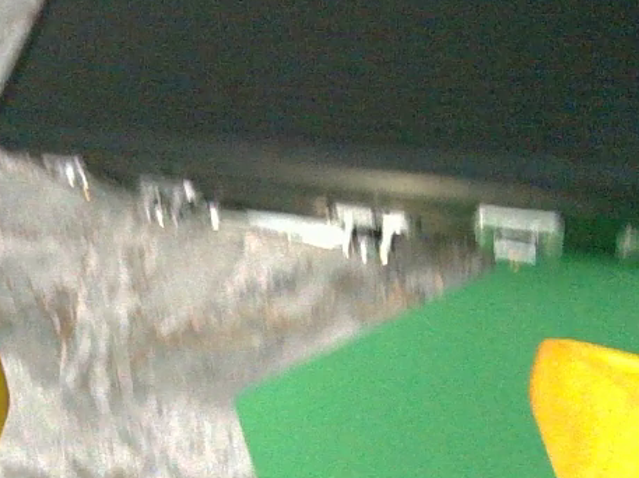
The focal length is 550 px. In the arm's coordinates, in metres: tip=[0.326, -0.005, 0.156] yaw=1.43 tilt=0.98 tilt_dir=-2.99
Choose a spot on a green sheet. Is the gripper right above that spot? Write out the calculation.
Green sheet: at (415, 411)
Going straight down, the gripper lands at: (417, 408)
Gap right in the picture ≈ -0.001 m
Gap up in the picture ≈ -0.001 m
Picture right, in the arm's axes = (cos(yaw), sin(yaw)) = (cos(1.43), sin(1.43)) = (0.140, 0.990)
Picture up, in the arm's axes = (-sin(yaw), cos(yaw)) = (-0.990, 0.140)
Move = gap right × picture right + gap up × picture up = -0.001 × (0.140, 0.990) + (-0.001) × (-0.990, 0.140) = (0.001, -0.001) m
Target = tip + move = (0.326, -0.005) + (0.001, -0.001) = (0.327, -0.006) m
Length of the move = √(0.001² + (-0.001)²) = 0.001 m
Lined up (within 0.02 m)? 0.001 < 0.02, so yes
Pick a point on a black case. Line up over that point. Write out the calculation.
Black case: at (434, 24)
Going straight down, the gripper lands at: (417, 408)
Gap right in the picture ≈ 0.036 m
Gap up in the picture ≈ 0.119 m
Picture right, in the arm's axes = (cos(yaw), sin(yaw)) = (cos(1.43), sin(1.43)) = (0.140, 0.990)
Picture up, in the arm's axes = (-sin(yaw), cos(yaw)) = (-0.990, 0.140)
Move = gap right × picture right + gap up × picture up = 0.036 × (0.140, 0.990) + 0.119 × (-0.990, 0.140) = (-0.113, 0.052) m
Target = tip + move = (0.326, -0.005) + (-0.113, 0.052) = (0.213, 0.047) m
Length of the move = √((-0.113)² + 0.052²) = 0.124 m
Already lined up (within 0.02 m)? 0.124 ≥ 0.02, so no
